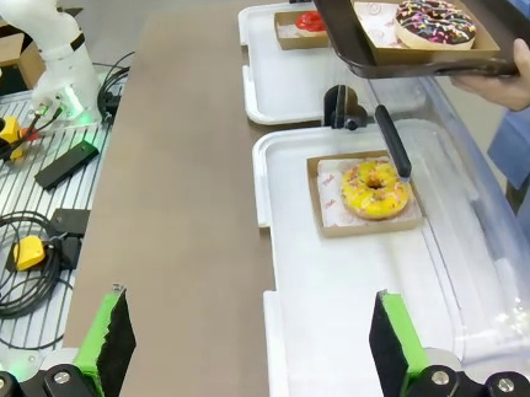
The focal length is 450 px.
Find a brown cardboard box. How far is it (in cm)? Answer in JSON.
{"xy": [408, 219], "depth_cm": 55.1}
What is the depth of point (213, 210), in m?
0.631
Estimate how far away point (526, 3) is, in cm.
56.6
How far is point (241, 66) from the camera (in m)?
0.885
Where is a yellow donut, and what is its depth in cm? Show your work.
Location: (373, 191)
Edge pixels: (342, 190), (406, 190)
Size in pixels = 406 - 342 = 64 px
Real size ≈ 8.8 cm
Distance = focal length × real size / size in pixels = 450 × 8.8 / 64 = 61.9 cm
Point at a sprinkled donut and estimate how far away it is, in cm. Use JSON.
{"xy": [433, 25], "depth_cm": 45.4}
